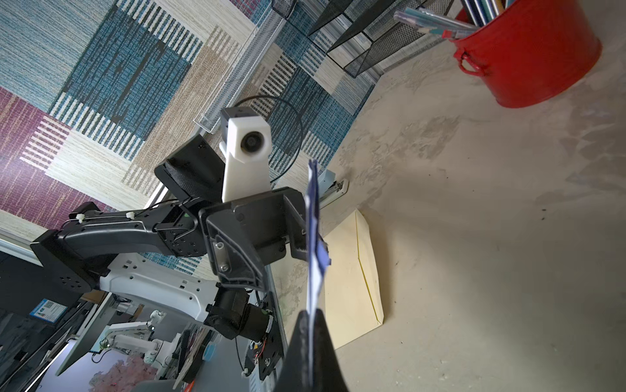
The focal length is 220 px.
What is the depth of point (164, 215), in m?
0.339
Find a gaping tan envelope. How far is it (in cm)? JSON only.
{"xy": [353, 312], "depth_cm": 33.8}
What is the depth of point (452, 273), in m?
0.247
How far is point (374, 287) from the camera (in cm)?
32.7
